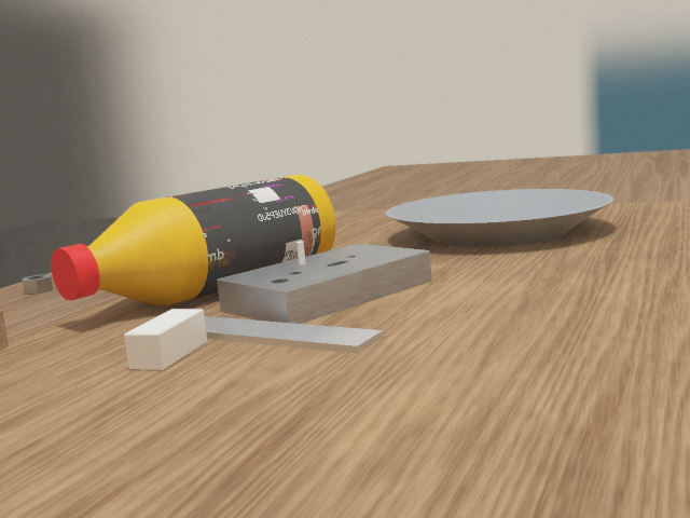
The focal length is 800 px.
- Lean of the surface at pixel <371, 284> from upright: 0°
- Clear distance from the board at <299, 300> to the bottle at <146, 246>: 0.7 inches
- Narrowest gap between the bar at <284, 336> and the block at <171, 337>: 0.2 inches
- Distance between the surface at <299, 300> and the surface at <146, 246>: 4.0 inches
